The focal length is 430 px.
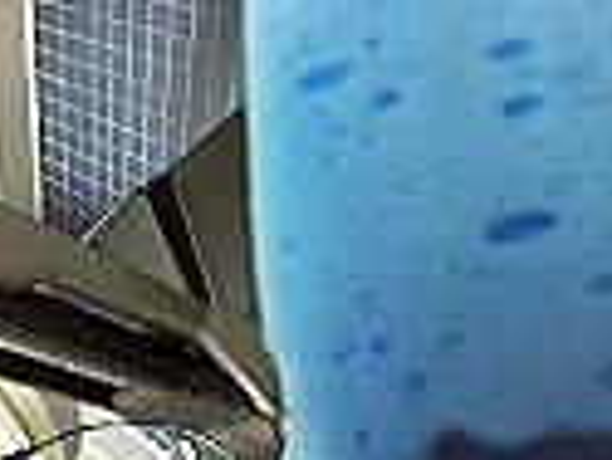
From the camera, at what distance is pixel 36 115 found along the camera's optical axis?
1099mm

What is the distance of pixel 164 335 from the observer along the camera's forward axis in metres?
0.345

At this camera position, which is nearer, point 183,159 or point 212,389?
point 212,389

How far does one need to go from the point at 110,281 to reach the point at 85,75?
2.703 ft

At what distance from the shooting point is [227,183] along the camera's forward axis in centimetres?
52.2

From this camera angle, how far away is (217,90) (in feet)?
2.585

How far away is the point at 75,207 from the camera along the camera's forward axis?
43.84 inches

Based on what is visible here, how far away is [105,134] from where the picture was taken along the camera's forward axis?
3.207 feet

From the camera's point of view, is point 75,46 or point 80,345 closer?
point 80,345

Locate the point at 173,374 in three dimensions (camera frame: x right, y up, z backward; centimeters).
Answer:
(-9.9, -10.9, -32.3)

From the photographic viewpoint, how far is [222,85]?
777 mm

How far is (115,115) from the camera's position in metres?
0.944

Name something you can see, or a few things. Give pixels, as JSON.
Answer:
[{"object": "sponge", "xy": [467, 222]}]

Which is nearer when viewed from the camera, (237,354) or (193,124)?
(237,354)

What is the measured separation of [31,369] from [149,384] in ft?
0.335

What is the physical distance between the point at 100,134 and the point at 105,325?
795 mm

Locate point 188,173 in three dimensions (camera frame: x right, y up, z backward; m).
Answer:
(-0.155, 0.075, -0.571)

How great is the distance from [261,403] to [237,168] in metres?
0.273
